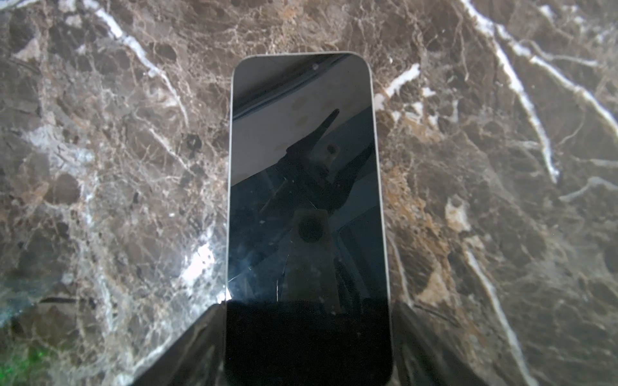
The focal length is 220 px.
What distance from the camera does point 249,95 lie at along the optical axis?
0.364ft

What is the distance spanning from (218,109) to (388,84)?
95 millimetres

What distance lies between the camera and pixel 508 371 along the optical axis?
9.5 cm

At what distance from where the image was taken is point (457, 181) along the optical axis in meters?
0.111

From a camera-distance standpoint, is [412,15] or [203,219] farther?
[412,15]

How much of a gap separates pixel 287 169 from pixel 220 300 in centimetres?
6.4

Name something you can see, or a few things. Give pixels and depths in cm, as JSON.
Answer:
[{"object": "phone", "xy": [307, 167], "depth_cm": 10.3}]

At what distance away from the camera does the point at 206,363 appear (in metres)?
0.080

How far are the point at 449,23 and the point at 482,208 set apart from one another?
0.104m

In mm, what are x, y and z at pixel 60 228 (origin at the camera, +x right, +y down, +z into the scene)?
(-122, 17, 106)

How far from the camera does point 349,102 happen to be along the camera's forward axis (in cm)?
10.9

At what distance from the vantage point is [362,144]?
10.5 centimetres

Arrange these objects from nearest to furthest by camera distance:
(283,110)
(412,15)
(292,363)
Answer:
(292,363), (283,110), (412,15)

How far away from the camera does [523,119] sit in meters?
0.117

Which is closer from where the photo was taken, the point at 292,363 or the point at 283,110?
the point at 292,363

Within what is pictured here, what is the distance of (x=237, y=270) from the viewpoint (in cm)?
9.5

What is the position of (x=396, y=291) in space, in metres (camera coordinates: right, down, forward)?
(0.041, 0.044, 0.101)

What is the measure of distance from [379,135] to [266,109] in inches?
2.38
